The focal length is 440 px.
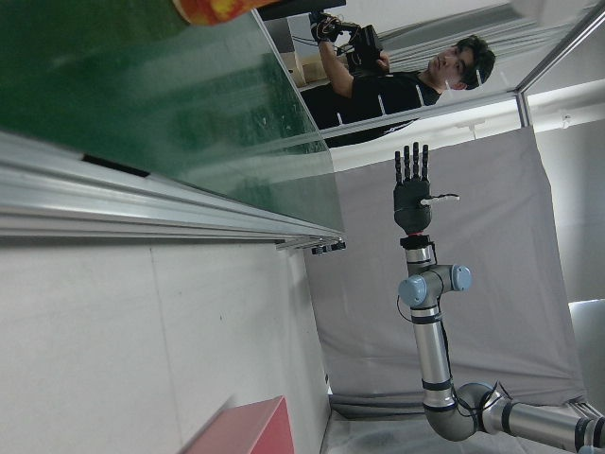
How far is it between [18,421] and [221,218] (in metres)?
0.234

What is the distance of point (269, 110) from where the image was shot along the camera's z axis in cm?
55.7

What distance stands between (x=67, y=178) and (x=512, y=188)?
169.7 centimetres

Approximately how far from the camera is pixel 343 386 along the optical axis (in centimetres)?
174.4

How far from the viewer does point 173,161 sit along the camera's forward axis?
241mm

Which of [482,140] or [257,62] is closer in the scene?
[257,62]

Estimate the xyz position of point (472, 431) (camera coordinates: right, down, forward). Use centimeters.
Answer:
(47.7, 58.1, 123.4)

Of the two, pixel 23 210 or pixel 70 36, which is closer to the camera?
pixel 23 210

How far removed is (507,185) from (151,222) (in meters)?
1.638

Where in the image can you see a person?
(406, 80)

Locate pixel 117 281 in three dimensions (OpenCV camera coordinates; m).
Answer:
(-0.215, 0.063, 0.504)

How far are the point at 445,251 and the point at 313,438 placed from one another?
2.689 ft

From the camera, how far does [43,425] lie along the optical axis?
362 mm

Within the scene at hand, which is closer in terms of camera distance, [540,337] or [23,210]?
[23,210]

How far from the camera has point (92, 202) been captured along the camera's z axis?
0.169 meters

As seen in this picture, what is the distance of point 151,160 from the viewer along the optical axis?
217 mm

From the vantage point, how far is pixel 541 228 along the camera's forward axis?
159.9cm

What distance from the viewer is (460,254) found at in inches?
64.84
